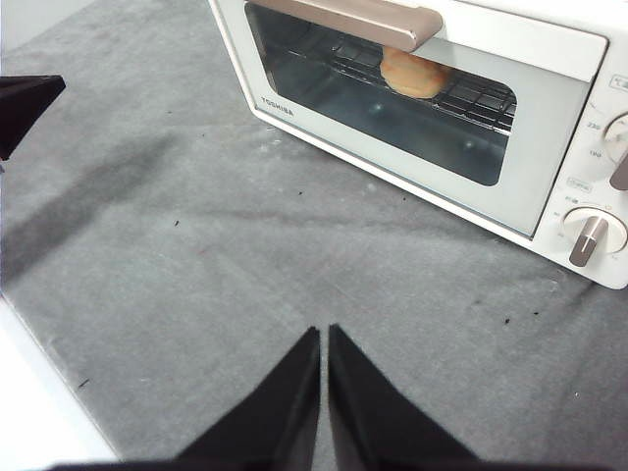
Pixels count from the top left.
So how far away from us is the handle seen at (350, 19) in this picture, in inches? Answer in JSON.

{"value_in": 9.6}

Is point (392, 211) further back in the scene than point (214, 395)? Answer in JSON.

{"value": true}

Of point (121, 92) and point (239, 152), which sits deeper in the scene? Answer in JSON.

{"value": "point (121, 92)"}

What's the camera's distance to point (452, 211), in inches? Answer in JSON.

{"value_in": 14.3}

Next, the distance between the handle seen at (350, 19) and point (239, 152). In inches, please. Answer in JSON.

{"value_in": 10.2}

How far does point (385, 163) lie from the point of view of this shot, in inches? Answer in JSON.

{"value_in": 15.3}

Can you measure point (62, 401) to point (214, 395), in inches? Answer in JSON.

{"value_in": 4.9}

